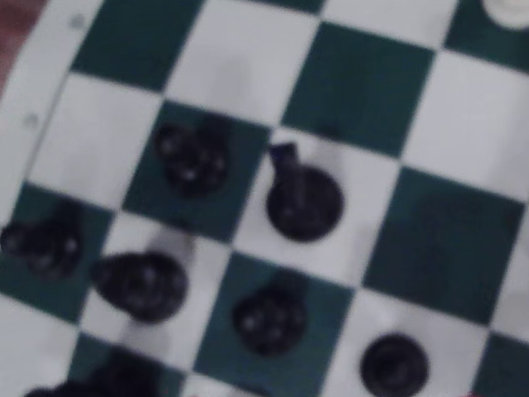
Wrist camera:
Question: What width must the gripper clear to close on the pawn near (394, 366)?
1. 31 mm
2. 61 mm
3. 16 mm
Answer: 3

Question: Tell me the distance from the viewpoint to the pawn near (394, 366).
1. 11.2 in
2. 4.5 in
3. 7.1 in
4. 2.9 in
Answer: 3

